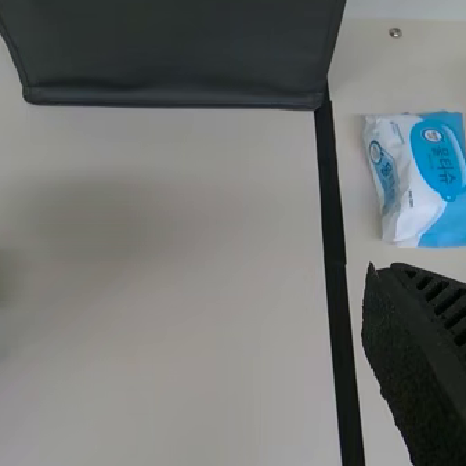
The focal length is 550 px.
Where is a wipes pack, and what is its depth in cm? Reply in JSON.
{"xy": [434, 208], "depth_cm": 43.7}
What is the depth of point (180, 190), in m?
0.501
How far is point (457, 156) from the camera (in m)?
0.454
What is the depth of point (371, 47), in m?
0.580
